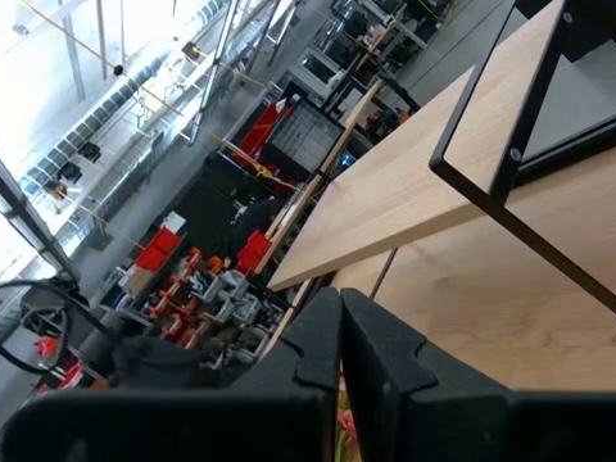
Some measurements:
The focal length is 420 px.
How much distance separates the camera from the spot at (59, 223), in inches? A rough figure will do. 133 inches
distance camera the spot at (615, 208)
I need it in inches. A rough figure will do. 14 inches
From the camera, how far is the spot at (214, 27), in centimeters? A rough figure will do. 384 centimeters
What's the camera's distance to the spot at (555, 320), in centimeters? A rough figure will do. 33 centimeters
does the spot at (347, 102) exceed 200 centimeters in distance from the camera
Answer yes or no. yes
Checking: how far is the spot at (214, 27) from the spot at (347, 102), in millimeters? 1515 millimeters
